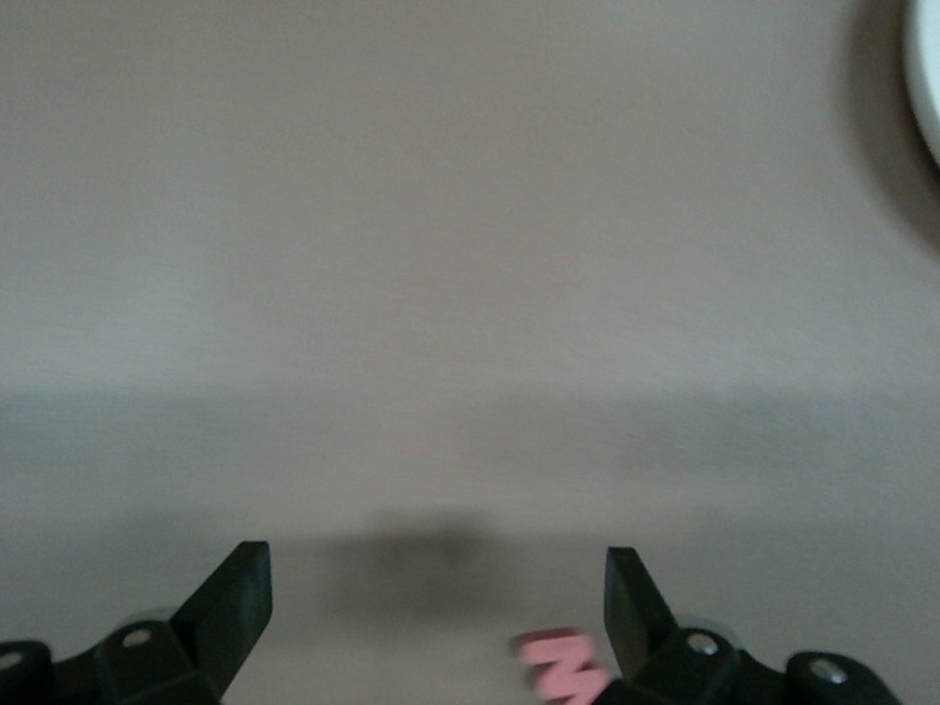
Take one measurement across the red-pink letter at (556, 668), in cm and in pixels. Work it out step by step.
Real span ≈ 2.5 cm
Edge pixels: (533, 680), (594, 650)
Span in the image = √((594 - 533)² + (680 - 650)²) = 68 px
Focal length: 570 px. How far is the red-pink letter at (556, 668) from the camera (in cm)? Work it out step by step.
Distance = focal length · real span / span in the image = 570 · 2.5 / 68 = 21.0 cm
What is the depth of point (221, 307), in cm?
21.6
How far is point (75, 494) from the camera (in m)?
0.21
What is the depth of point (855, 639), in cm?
22.3
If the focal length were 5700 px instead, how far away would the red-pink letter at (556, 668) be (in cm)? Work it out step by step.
Distance = focal length · real span / span in the image = 5700 · 2.5 / 68 = 209.6 cm
